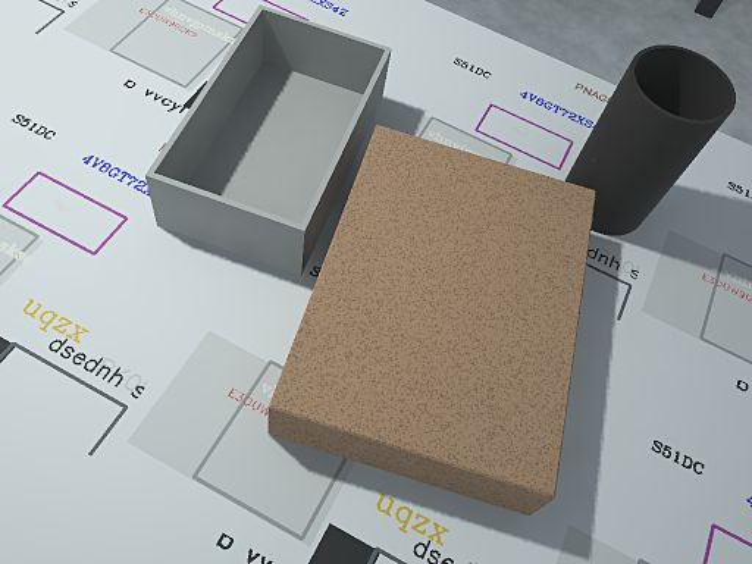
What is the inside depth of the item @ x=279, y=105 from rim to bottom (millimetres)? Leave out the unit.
34
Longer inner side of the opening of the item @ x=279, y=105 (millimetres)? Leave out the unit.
118
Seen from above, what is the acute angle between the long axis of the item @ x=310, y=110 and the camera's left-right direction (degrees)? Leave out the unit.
72
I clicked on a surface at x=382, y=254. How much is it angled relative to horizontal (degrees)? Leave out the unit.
0
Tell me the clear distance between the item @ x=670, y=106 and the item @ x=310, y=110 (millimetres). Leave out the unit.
108
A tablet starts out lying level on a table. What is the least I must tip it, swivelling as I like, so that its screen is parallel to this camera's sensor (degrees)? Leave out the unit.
32
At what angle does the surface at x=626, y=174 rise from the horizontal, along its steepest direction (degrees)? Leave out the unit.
89
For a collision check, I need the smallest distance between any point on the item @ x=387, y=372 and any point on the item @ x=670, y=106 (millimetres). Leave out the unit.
5
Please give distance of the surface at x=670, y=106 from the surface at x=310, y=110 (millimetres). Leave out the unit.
182
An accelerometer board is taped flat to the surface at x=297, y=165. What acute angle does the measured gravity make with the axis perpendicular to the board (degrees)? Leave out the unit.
0
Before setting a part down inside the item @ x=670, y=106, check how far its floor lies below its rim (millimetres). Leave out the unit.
82
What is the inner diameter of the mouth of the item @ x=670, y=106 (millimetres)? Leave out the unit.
43
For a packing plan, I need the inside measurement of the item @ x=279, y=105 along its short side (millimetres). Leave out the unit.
67
